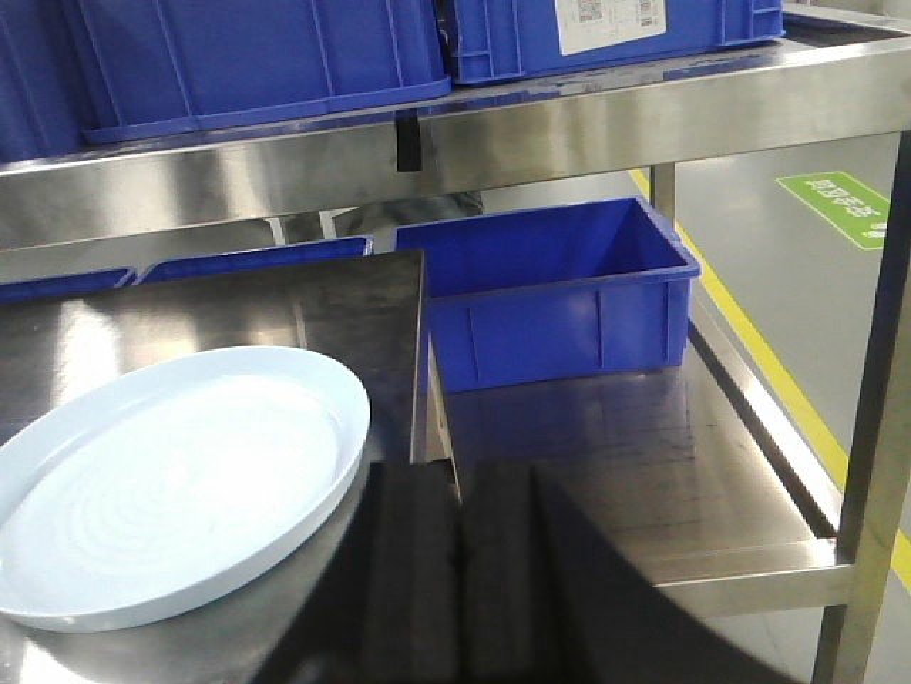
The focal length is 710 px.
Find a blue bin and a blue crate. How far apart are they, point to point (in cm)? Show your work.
Blue bin: at (574, 291), depth ≈ 104.2 cm
Blue crate: at (501, 39), depth ≈ 65.2 cm
Gap in the image plane ≈ 25.3 cm
Depth gap = 104.2 − 65.2 = 39.0 cm
Distance = √(gap in the image plane² + depth gap²) = √(25.3² + 39.0²) = 46.5 cm
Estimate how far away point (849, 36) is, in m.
0.572
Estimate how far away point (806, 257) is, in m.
2.365
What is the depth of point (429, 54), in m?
0.663
